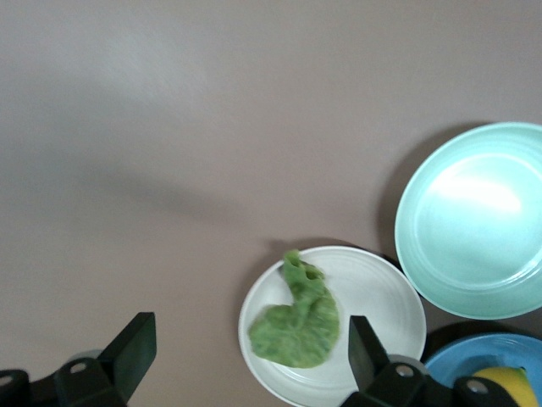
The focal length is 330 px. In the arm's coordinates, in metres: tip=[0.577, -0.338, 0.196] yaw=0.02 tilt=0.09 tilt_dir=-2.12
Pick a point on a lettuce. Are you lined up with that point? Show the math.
Lettuce: at (295, 326)
Spot straight below the gripper: (272, 235)
Error right in the image ≈ 0.023 m
Error up in the image ≈ -0.098 m
Image right, in the arm's axes = (cos(yaw), sin(yaw)) = (cos(0.02), sin(0.02)) = (1.000, 0.020)
Image up, in the arm's axes = (-sin(yaw), cos(yaw)) = (-0.020, 1.000)
Move = error right · image right + error up · image up = 0.023 · (1.000, 0.020) + (-0.098) · (-0.020, 1.000) = (0.025, -0.098) m
Goal = tip + move = (0.577, -0.338) + (0.025, -0.098) = (0.602, -0.436) m
Distance to move = √(0.025² + (-0.098)²) = 0.101 m
Lined up (within 0.02 m)? 0.101 ≥ 0.02, so no
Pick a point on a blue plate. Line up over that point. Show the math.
Blue plate: at (461, 364)
Spot straight below the gripper: (272, 235)
Error right in the image ≈ 0.208 m
Error up in the image ≈ -0.146 m
Image right, in the arm's axes = (cos(yaw), sin(yaw)) = (cos(0.02), sin(0.02)) = (1.000, 0.020)
Image up, in the arm's axes = (-sin(yaw), cos(yaw)) = (-0.020, 1.000)
Move = error right · image right + error up · image up = 0.208 · (1.000, 0.020) + (-0.146) · (-0.020, 1.000) = (0.211, -0.142) m
Goal = tip + move = (0.577, -0.338) + (0.211, -0.142) = (0.788, -0.480) m
Distance to move = √(0.211² + (-0.142)²) = 0.254 m
Lined up before the move (within 0.02 m)? 0.254 ≥ 0.02, so no
